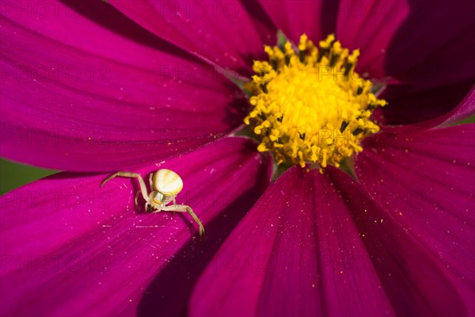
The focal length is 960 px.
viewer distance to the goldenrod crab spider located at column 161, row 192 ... 10 cm
